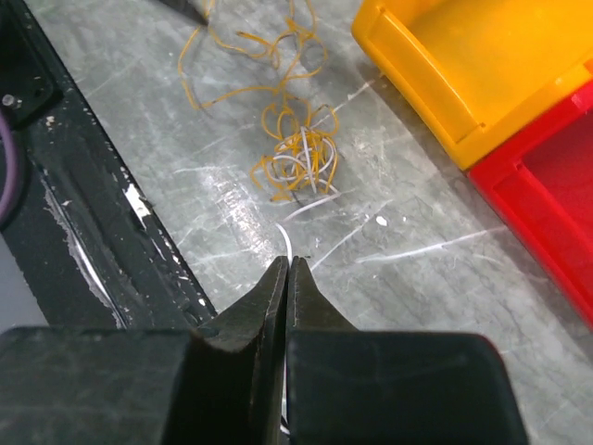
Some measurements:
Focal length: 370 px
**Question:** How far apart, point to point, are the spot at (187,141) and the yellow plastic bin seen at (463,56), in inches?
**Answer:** It's about 8.3 in.

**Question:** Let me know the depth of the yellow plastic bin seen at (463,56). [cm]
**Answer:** The yellow plastic bin seen at (463,56) sits about 25.0 cm away.

